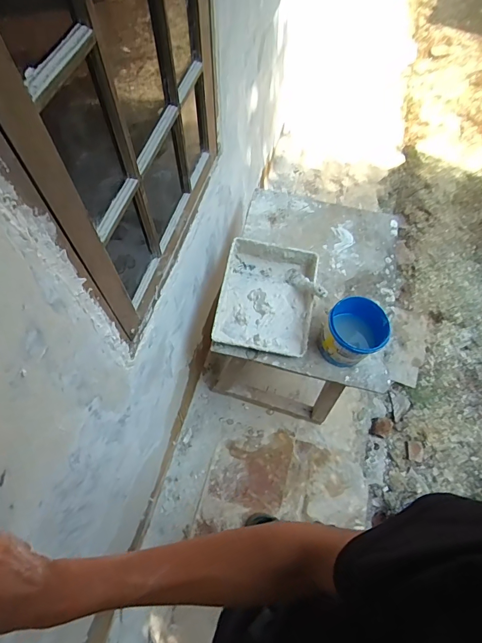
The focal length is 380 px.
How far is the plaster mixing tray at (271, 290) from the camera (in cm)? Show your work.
Edges: (275, 245), (255, 350)
True size ≈ 33.1 cm
Size in pixels = √((275 - 255)² + (350 - 245)²) = 107 px
Distance = focal length · true size / size in pixels = 380 · 33.1 / 107 = 117.6 cm
